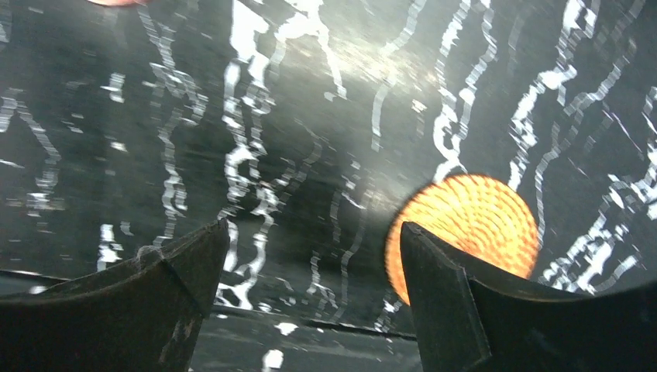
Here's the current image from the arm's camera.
Q1. Lateral offset direction of the orange black-marked coaster at (x=469, y=208) relative to the TCP: left or right?
A1. right

Q2. Along the direction of approach, how far does the orange black-marked coaster at (x=469, y=208) lie ahead of the tips, in centimetres? Leave out the unit.
A2. 5.2

